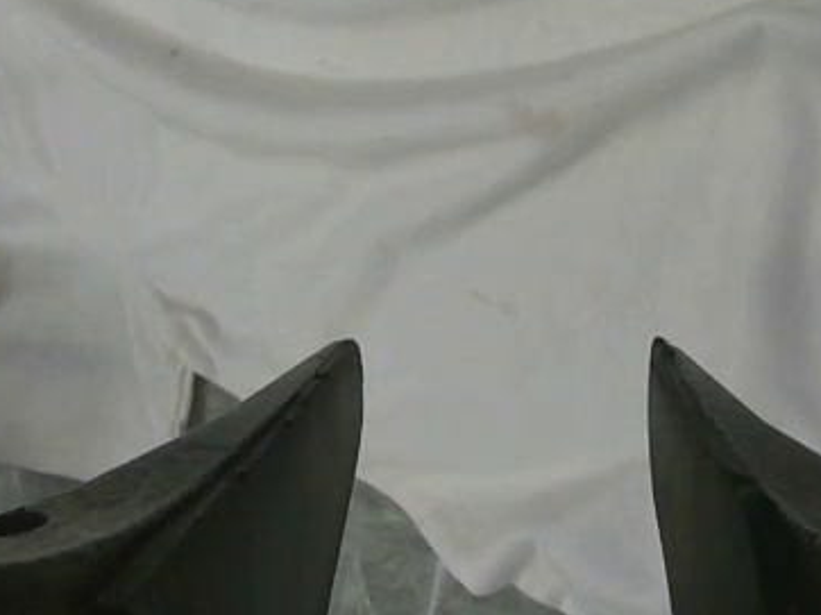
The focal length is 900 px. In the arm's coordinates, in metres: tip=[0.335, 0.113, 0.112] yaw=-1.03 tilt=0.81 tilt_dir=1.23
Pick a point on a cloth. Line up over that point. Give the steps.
Cloth: at (502, 51)
Spot straight below the gripper: (729, 234)
Gap right in the image ≈ -0.068 m
Gap up in the image ≈ 0.043 m
Image right, in the arm's axes = (cos(yaw), sin(yaw)) = (cos(-1.03), sin(-1.03)) = (0.515, -0.857)
Image up, in the arm's axes = (-sin(yaw), cos(yaw)) = (0.857, 0.515)
Move = gap right * image right + gap up * image up = -0.068 * (0.515, -0.857) + 0.043 * (0.857, 0.515) = (0.002, 0.080) m
New position = tip + move = (0.335, 0.113) + (0.002, 0.080) = (0.337, 0.193) m
Distance to move = sqrt(0.002^2 + 0.080^2) = 0.080 m
Lined up already (within 0.02 m)? 0.080 >= 0.02, so no
